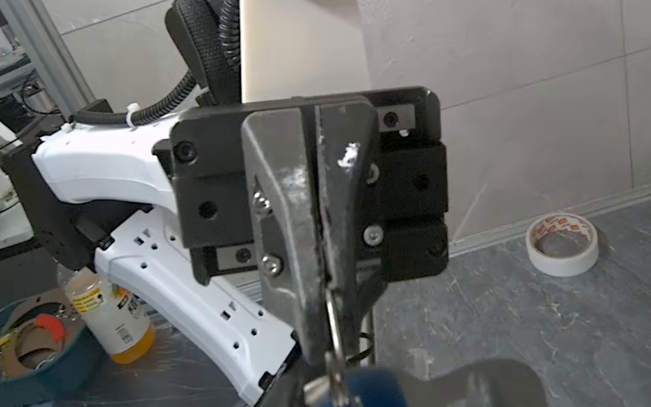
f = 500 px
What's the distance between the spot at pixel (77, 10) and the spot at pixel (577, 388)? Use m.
0.720 m
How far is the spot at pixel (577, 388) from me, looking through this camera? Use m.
0.523 m
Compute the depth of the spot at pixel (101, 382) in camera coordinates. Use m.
0.794 m
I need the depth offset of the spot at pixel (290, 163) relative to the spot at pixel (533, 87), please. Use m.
-0.527 m
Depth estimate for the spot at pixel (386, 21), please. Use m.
0.636 m
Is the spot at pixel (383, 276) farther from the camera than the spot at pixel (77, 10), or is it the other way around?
The spot at pixel (77, 10)
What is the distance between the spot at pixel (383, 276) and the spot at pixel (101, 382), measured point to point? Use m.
0.710 m
